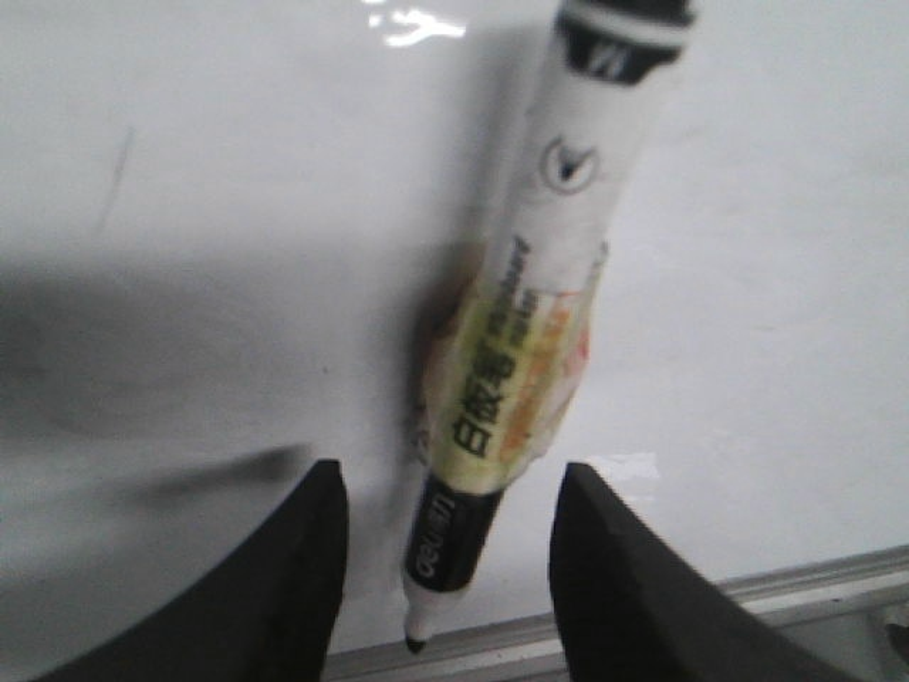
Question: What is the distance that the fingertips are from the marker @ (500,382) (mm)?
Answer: The marker @ (500,382) sits 26 mm from the gripper's fingertips.

